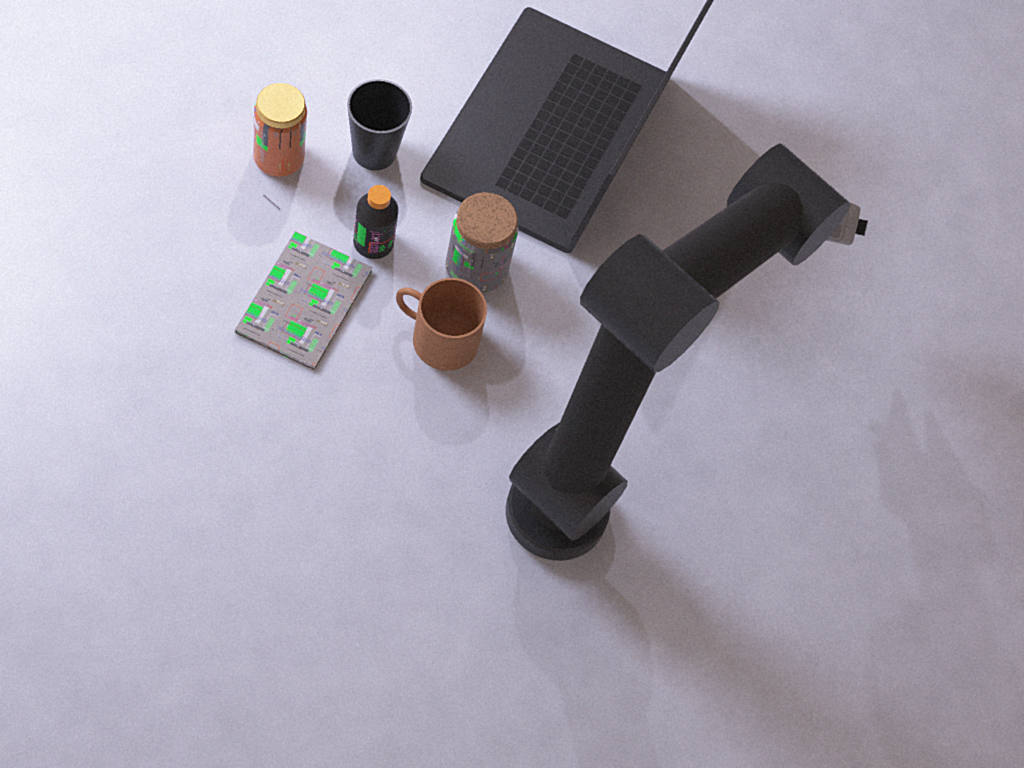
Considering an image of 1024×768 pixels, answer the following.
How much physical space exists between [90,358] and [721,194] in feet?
3.012

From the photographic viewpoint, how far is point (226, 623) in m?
2.434

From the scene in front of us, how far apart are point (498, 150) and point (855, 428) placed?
63.5cm

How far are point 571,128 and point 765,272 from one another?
0.347 meters

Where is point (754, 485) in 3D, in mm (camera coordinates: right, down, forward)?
(323, 135, 2613)

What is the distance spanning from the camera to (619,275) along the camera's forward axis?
6.773 ft

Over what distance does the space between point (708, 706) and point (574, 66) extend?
0.970m

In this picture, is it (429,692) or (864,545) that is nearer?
(429,692)

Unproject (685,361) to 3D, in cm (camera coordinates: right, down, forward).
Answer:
(23.7, -3.1, 268.4)

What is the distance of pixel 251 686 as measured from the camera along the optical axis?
2402mm

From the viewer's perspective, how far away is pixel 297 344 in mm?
2608

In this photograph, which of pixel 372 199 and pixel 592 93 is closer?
pixel 372 199

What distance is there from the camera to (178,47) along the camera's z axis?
2810mm

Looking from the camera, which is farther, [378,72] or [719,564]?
[378,72]

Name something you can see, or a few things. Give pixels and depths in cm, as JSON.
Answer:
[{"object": "jar", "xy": [279, 129], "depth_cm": 263.1}, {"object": "bottle", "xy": [375, 223], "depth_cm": 261.6}]

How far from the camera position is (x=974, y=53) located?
299.1 cm

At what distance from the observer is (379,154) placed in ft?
8.901

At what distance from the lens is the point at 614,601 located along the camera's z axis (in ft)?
8.244
